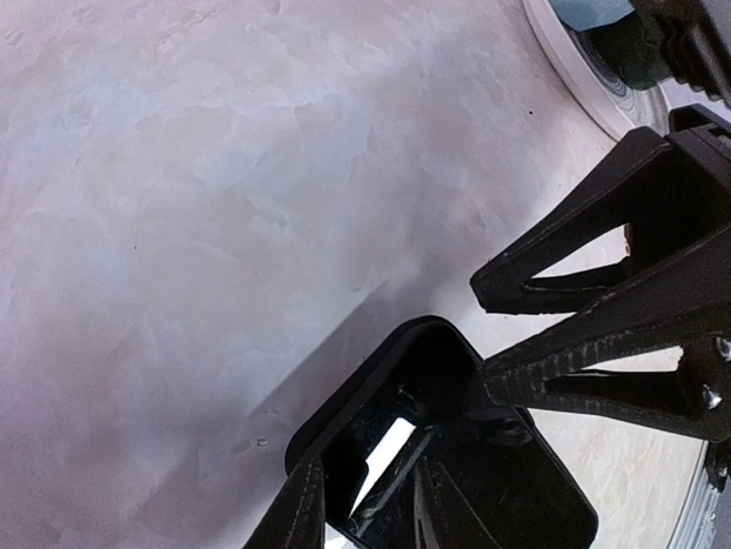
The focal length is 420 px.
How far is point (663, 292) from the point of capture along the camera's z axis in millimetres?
75

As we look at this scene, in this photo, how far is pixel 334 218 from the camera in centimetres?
14.2

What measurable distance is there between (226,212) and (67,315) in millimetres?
59

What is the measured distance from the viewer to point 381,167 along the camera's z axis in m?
0.156

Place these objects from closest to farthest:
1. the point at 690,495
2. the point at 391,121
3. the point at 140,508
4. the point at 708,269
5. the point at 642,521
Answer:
1. the point at 708,269
2. the point at 140,508
3. the point at 391,121
4. the point at 642,521
5. the point at 690,495

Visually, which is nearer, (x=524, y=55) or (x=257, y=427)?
(x=257, y=427)

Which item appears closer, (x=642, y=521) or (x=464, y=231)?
(x=464, y=231)

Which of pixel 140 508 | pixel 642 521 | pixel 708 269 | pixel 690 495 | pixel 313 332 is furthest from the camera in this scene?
pixel 690 495

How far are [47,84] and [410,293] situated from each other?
0.499ft

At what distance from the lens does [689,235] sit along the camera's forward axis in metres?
0.101

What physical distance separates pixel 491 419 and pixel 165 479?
0.358 ft

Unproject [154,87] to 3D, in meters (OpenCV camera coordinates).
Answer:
(-0.073, -0.064, 0.121)

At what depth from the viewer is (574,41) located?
0.251 meters

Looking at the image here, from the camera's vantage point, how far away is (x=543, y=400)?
10.1 centimetres

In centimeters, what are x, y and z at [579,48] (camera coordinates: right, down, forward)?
(16.3, -17.1, 25.3)

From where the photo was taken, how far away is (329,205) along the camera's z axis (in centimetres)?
14.2

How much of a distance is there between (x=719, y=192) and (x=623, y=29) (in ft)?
0.868

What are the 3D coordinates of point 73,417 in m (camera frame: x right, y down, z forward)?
(-0.082, 0.040, 0.091)

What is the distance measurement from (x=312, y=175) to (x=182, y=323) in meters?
0.066

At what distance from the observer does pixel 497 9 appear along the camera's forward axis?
230mm

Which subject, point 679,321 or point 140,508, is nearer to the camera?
point 679,321

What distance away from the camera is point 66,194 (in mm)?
102

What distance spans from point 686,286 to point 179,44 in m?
0.174
